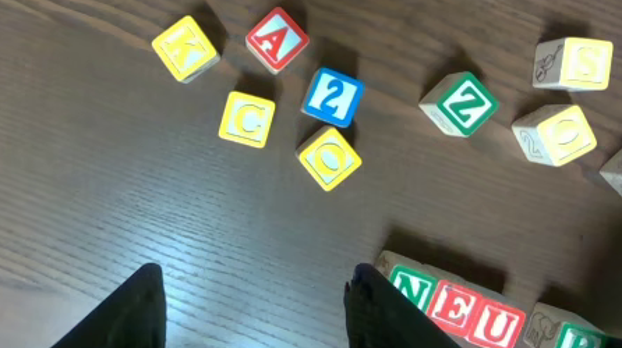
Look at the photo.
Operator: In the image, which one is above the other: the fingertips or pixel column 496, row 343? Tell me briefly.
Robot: The fingertips appear above pixel column 496, row 343 in the image.
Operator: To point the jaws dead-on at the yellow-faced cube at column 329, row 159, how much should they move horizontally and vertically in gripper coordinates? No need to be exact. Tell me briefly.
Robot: Move the gripper 5cm right and 7cm down.
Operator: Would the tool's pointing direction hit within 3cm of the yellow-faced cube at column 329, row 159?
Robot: no
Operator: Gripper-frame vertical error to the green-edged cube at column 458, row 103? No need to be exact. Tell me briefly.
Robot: It's 4cm down.
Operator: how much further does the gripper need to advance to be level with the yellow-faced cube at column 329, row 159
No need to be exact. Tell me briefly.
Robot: About 17cm.
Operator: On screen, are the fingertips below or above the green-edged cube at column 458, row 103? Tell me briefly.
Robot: The fingertips appear below the green-edged cube at column 458, row 103 in the image.
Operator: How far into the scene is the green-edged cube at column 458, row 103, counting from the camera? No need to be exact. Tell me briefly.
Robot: Approximately 28cm.
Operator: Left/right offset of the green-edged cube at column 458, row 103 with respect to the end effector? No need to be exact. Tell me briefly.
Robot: Roughly 13cm right.
